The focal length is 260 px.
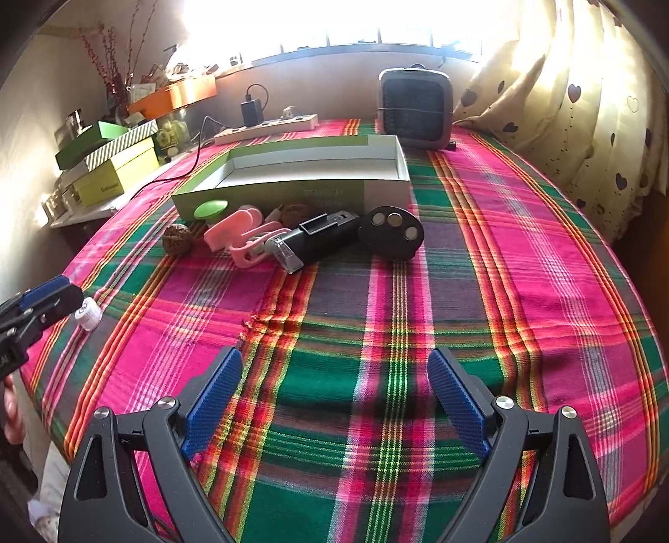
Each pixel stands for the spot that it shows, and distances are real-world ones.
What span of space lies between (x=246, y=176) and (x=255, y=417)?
0.995 feet

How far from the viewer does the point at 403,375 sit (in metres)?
0.118

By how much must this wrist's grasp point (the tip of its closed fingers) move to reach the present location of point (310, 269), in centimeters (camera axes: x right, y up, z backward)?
(-1.7, 4.4, -5.0)

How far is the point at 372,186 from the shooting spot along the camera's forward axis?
0.196 metres

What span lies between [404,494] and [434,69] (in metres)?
0.774

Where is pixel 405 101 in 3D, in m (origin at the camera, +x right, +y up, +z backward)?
(0.107, 0.265, -0.303)

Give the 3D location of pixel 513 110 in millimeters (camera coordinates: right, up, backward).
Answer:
(415, 391, -382)

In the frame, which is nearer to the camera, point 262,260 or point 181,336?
point 181,336

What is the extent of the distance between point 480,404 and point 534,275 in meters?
0.147

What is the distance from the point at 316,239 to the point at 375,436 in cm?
12.5

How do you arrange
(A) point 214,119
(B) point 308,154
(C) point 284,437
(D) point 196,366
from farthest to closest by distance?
(A) point 214,119, (B) point 308,154, (D) point 196,366, (C) point 284,437

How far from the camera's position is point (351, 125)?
496 mm

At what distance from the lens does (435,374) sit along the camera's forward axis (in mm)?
97

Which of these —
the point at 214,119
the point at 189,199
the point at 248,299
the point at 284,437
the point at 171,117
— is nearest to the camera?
the point at 284,437

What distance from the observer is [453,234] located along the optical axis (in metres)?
0.193

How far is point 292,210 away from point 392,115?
0.263 m

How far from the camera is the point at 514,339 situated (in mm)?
121

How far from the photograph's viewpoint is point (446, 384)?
0.284 feet

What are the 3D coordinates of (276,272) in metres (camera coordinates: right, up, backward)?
(-0.040, 0.005, -0.179)

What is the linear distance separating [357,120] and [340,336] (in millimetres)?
586

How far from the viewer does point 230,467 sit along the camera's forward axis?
0.293ft

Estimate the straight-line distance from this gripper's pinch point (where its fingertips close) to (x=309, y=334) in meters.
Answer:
0.019

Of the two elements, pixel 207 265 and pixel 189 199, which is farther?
pixel 189 199

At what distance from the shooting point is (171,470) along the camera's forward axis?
0.039 m

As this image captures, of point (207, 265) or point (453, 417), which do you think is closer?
point (453, 417)

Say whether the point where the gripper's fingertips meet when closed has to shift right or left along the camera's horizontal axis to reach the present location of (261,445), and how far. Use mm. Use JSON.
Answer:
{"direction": "left", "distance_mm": 34}

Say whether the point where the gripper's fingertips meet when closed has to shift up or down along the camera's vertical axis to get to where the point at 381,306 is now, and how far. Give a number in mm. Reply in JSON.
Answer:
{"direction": "up", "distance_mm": 21}
